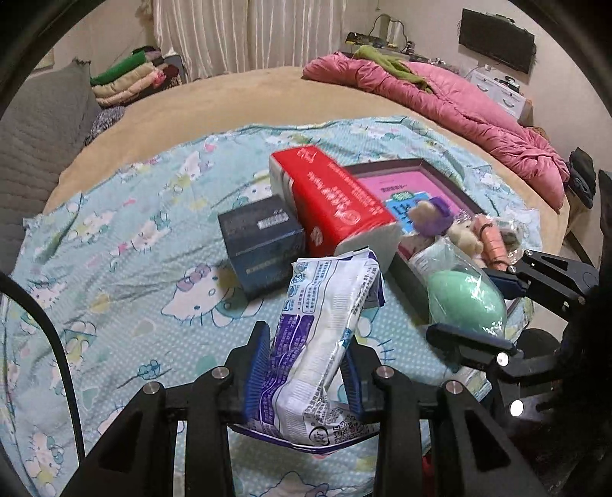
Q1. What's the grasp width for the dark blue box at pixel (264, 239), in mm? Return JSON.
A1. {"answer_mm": 73}

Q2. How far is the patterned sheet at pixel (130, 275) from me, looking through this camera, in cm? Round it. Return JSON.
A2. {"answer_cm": 25}

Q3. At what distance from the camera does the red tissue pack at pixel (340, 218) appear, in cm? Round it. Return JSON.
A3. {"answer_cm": 19}

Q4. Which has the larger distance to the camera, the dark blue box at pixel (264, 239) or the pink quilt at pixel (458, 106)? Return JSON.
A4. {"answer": "pink quilt"}

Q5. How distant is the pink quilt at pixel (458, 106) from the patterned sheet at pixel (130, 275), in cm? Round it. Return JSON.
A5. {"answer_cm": 111}

